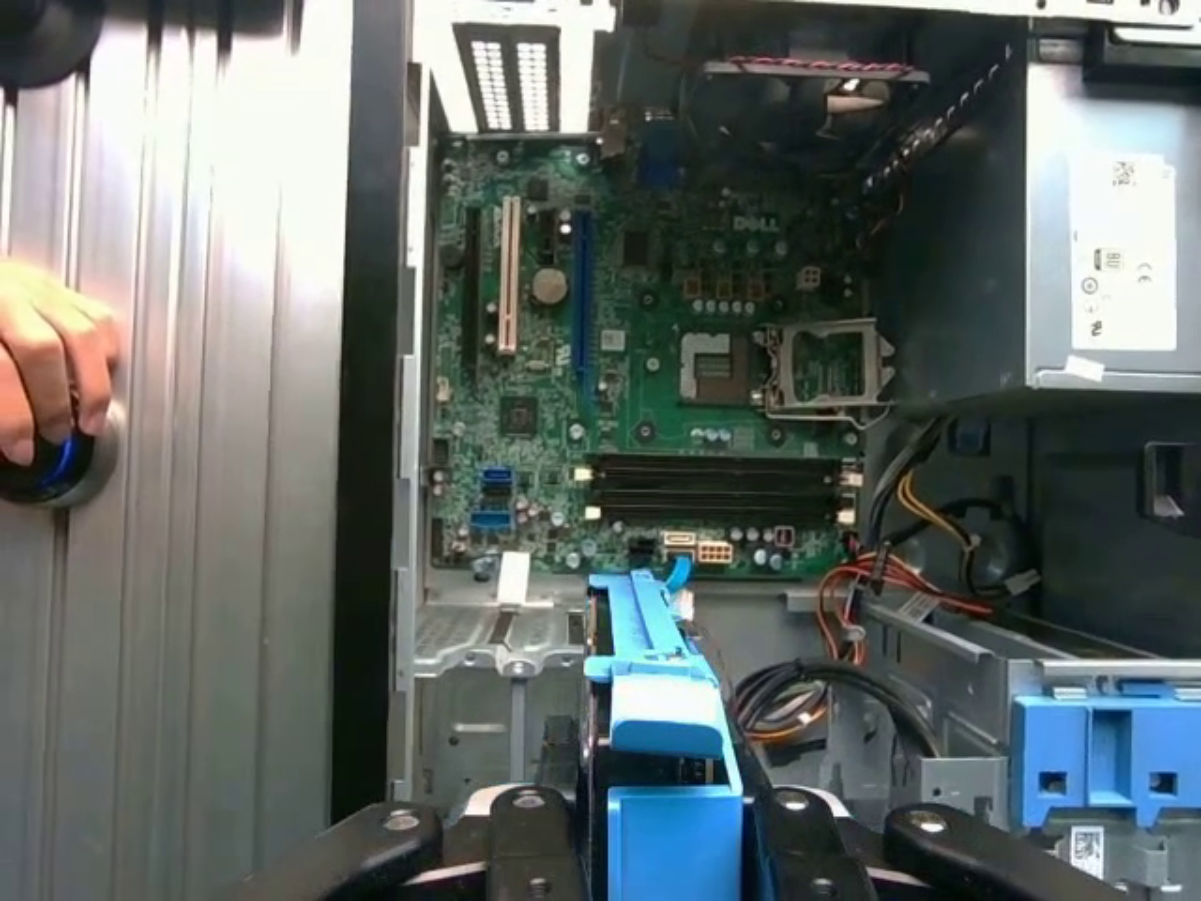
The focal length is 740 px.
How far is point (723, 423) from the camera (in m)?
0.425
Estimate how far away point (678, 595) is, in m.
0.422
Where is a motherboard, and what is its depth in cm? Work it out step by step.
Position in the image: (661, 355)
Endpoints: (656, 564), (662, 172)
Size in pixels = √((662 − 656)² + (564 − 172)²) = 392 px
Actual size ≈ 22.3 cm
Depth = focal length × actual size / size in pixels = 740 × 22.3 / 392 = 42.1 cm
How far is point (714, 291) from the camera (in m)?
0.425
